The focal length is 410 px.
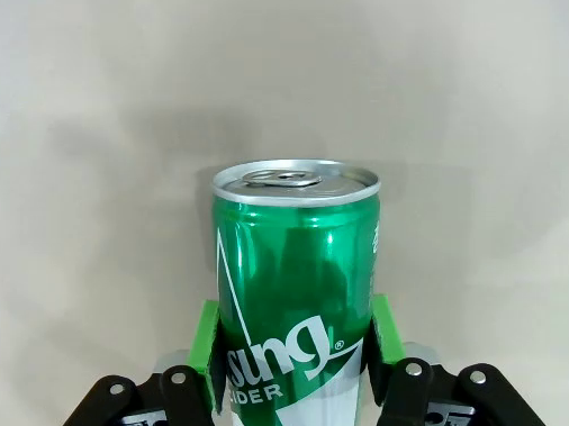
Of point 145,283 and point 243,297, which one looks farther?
point 145,283

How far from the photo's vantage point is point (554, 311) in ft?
0.51

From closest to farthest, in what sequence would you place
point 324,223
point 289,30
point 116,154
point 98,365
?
1. point 324,223
2. point 289,30
3. point 116,154
4. point 98,365

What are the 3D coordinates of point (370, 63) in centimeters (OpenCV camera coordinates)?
(2.9, -5.1, 13.1)

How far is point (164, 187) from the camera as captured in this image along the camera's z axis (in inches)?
6.00

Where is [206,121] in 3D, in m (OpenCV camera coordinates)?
(-0.028, -0.033, 0.143)

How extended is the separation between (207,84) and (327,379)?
0.351 feet

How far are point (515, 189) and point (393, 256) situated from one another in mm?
55

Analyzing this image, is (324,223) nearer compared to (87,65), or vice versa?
(324,223)

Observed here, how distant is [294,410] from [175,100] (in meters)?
0.11

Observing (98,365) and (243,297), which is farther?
(98,365)

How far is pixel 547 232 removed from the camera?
0.471 ft

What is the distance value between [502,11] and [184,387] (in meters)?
0.16

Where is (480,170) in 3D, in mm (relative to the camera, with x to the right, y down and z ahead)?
(72, -16, 139)

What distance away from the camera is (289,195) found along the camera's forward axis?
0.353ft

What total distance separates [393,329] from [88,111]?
0.14m

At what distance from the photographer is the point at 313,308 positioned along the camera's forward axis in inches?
4.42

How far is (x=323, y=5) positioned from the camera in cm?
12.6

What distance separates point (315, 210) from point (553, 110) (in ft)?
0.34

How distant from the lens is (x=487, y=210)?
0.14 m

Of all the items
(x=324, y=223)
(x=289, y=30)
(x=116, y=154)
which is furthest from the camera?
(x=116, y=154)

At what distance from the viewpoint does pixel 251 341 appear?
0.12 metres

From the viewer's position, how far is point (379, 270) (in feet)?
0.51
